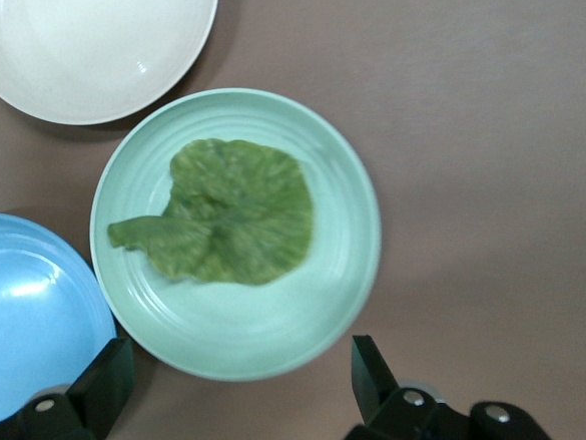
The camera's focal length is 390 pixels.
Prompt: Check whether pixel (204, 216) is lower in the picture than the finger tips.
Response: No

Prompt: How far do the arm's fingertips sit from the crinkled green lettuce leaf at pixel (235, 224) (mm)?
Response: 117 millimetres

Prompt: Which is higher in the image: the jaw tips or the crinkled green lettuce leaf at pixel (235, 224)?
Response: The crinkled green lettuce leaf at pixel (235, 224)

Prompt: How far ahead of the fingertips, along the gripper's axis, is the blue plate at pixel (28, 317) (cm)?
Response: 13.2 centimetres

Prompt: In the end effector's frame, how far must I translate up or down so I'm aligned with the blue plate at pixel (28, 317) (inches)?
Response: Down: 1.8 inches

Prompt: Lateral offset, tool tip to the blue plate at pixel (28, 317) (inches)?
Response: Left: 6.8 inches

